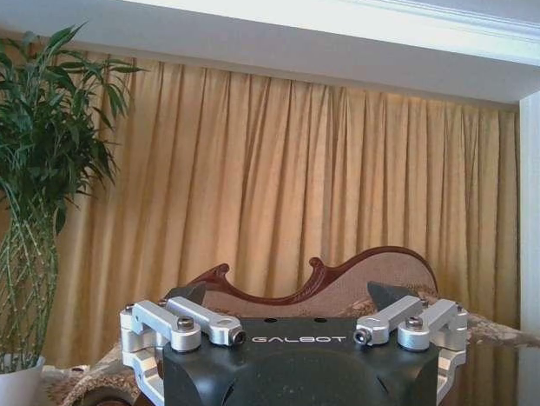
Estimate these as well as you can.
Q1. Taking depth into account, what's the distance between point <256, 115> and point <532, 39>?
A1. approximately 183.5 cm

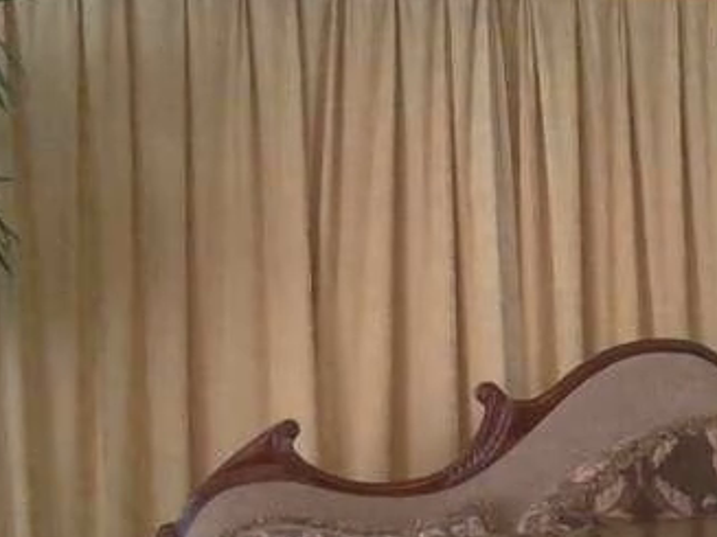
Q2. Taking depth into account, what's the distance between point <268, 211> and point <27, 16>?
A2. approximately 92.2 cm

